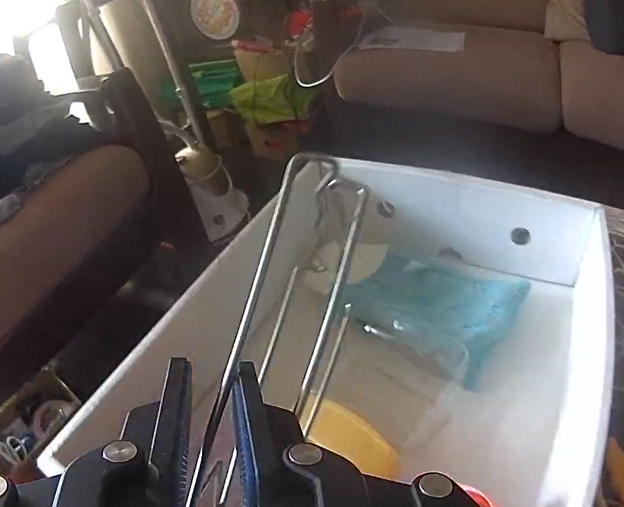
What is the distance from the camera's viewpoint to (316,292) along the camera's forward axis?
450 mm

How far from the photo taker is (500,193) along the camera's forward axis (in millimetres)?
380

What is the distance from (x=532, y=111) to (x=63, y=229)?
106.3 centimetres

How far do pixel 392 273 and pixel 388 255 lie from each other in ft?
0.082

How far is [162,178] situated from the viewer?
3.017 feet

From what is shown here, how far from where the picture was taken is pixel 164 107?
1.459 m

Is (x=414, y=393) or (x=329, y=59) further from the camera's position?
(x=329, y=59)

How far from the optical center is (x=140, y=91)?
2.716 feet

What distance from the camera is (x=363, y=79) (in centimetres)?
106.5

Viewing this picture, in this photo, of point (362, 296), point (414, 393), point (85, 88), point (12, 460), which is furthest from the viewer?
point (85, 88)

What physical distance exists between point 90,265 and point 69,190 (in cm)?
16.3

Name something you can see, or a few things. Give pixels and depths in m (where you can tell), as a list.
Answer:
- box [592, 337]
- rack [254, 296]
- teal cloth [447, 310]: 0.385 m

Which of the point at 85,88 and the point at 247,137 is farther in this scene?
the point at 247,137

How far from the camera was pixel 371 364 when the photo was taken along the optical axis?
376mm

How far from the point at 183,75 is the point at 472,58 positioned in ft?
2.791

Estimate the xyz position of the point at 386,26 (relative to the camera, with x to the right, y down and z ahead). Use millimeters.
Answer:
(276, -718, 1228)

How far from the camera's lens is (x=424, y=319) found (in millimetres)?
356

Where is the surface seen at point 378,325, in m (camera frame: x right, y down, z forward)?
(0.061, 0.063, 0.372)
